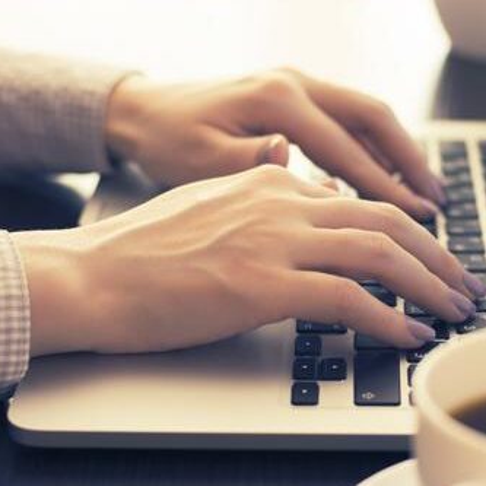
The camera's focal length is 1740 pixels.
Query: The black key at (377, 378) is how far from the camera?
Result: 727 mm.
